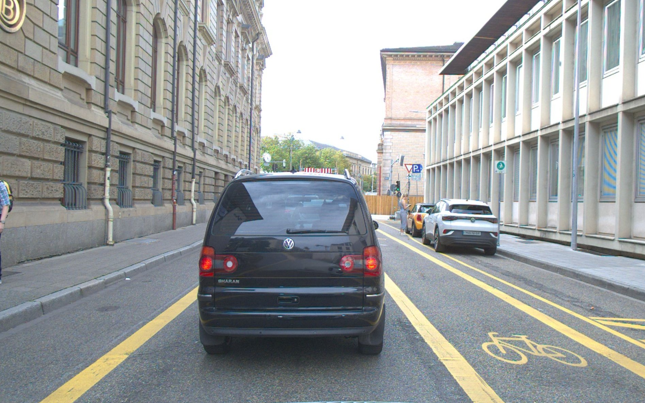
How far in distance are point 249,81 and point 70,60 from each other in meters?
33.3

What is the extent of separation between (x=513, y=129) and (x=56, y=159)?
19.8m

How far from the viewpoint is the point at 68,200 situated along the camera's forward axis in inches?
541

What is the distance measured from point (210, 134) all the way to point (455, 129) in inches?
652

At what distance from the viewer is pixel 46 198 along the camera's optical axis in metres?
11.6

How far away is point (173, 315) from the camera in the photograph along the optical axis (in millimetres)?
7288

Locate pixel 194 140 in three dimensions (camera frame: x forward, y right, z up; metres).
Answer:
(25.51, -5.94, 2.70)

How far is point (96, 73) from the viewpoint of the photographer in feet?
46.8

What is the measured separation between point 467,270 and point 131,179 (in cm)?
1078

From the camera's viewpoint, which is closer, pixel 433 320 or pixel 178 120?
pixel 433 320

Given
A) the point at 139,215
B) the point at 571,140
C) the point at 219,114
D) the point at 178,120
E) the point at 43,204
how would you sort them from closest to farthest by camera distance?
the point at 43,204 < the point at 139,215 < the point at 571,140 < the point at 178,120 < the point at 219,114

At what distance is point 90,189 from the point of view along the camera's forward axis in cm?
1399

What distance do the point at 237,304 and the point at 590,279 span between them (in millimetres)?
9569

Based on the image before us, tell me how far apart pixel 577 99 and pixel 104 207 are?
14.8 m

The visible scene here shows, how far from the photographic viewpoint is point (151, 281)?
1042 centimetres

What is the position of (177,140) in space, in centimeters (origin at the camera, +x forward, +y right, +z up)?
(2334, -615, 244)

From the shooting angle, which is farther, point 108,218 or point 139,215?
point 139,215

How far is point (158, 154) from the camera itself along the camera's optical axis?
20.1 metres

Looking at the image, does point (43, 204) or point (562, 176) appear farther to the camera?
point (562, 176)

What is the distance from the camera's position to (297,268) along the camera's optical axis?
4707 mm

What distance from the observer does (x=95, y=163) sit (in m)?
14.2

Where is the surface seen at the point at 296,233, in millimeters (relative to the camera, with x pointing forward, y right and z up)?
(7645, -354, -422)

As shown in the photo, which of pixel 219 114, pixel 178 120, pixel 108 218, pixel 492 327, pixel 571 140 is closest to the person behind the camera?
pixel 492 327
